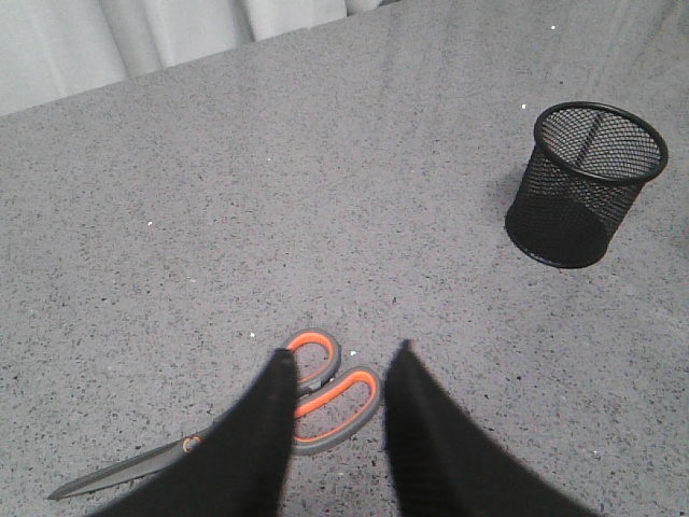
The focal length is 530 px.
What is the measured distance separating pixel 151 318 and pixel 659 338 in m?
0.36

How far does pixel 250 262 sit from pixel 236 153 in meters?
0.13

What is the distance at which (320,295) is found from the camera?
39.3 centimetres

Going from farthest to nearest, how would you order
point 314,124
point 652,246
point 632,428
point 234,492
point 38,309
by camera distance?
point 314,124, point 652,246, point 38,309, point 632,428, point 234,492

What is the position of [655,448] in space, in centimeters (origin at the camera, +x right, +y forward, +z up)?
(19.1, 33.1, -13.1)

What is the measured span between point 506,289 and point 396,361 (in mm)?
320

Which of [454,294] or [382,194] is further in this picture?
[382,194]

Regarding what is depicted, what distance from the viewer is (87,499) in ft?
0.98

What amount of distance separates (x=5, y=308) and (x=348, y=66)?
1.327 feet

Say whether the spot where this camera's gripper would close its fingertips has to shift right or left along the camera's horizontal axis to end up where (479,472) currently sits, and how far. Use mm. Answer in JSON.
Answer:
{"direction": "right", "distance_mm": 18}

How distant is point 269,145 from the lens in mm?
499

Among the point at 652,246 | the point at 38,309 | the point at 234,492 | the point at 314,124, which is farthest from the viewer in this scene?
the point at 314,124

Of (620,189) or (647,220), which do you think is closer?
(620,189)

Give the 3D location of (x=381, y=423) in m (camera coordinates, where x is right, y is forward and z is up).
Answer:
(0.023, 0.334, -0.117)

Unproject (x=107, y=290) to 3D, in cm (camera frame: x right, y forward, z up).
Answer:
(-17.3, 38.7, -3.8)

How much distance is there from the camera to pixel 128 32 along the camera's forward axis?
1.786 feet

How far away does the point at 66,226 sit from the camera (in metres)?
0.42

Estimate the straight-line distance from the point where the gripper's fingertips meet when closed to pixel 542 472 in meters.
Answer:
0.26

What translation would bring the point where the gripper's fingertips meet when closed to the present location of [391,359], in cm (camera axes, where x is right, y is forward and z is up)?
(3.2, 24.6, -5.0)

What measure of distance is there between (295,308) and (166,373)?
0.315ft

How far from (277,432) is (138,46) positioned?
0.56 meters

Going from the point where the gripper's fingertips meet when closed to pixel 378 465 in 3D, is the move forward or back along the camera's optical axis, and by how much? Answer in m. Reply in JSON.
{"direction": "forward", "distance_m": 0.201}

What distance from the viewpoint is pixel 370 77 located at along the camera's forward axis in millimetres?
583

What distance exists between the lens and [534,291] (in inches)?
15.88

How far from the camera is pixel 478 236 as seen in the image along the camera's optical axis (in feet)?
1.43

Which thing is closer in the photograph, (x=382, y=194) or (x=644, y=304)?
(x=644, y=304)

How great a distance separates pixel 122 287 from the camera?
39.0 cm
